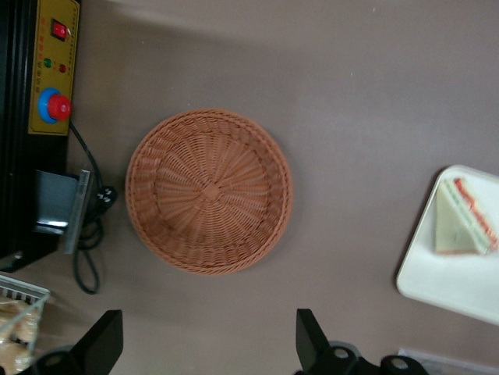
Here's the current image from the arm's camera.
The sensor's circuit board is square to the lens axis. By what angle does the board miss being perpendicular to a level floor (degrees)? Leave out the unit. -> 82
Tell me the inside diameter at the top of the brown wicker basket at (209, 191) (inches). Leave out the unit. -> 11
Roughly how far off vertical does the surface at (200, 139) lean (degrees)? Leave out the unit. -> 79
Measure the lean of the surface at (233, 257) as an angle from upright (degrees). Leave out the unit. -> 44
